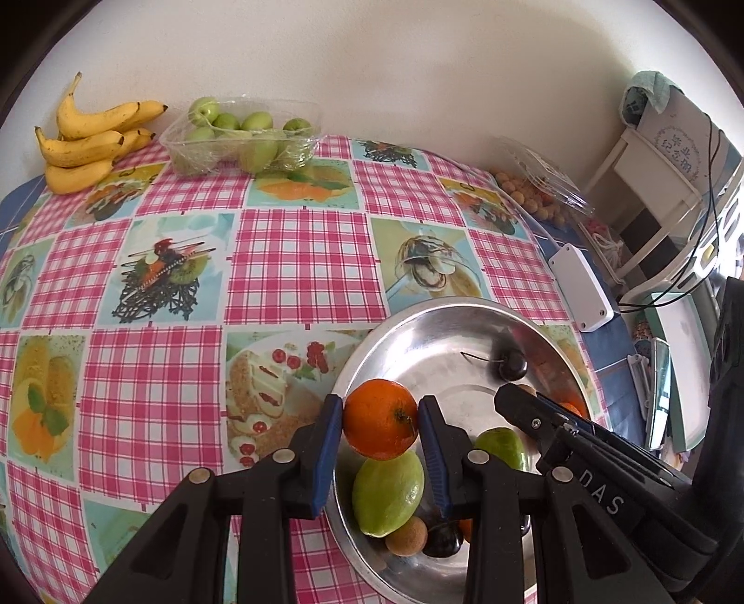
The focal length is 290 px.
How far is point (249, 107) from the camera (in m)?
0.268
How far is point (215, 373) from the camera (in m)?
0.164
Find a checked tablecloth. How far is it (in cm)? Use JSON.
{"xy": [302, 260], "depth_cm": 22.7}
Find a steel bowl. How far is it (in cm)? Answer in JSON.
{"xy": [418, 334], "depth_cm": 20.3}
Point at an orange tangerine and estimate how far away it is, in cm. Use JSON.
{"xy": [381, 419], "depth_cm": 11.7}
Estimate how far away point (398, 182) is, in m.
0.328
